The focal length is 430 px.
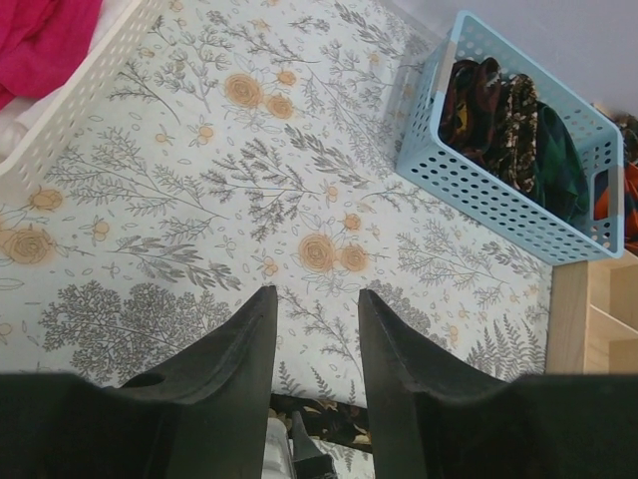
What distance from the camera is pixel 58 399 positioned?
3.3 cm

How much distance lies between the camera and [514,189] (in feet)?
1.60

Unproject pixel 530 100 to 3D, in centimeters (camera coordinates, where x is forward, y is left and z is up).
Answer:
(53.4, -26.7, 17.5)

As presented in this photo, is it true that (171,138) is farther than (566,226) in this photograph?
No

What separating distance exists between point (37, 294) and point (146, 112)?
0.588ft

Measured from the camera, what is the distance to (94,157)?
35.9 cm

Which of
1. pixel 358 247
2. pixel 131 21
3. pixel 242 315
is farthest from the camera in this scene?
pixel 358 247

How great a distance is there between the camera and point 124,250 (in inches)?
13.71

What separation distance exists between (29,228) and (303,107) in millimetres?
280

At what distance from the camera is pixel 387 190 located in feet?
1.58

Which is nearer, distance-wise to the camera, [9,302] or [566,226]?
[9,302]

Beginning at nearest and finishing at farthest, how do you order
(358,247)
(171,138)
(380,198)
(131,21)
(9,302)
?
1. (9,302)
2. (131,21)
3. (171,138)
4. (358,247)
5. (380,198)

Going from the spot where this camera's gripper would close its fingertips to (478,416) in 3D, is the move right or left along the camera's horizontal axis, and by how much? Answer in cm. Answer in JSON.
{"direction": "right", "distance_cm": 1.6}

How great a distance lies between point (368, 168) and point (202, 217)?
0.638 ft

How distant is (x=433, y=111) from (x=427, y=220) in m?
0.13

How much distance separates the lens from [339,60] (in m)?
0.51

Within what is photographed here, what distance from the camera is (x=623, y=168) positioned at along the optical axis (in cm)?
58.5

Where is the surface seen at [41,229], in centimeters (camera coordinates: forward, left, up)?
(32.8, 21.1, 0.8)

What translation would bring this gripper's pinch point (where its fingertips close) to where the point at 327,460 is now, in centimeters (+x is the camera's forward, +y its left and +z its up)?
(5.8, -0.4, -8.7)

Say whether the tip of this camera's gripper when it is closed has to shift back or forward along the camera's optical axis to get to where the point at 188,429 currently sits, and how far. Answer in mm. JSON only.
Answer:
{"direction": "back", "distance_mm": 96}

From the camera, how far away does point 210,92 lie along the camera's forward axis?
0.42m

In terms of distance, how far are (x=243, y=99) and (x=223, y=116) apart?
0.03 m

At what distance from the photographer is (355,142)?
0.48 m

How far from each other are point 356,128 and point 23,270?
346 mm

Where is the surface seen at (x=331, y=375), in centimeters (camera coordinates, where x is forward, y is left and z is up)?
(39.3, -1.2, -12.5)

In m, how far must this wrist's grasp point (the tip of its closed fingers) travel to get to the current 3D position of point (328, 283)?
0.27
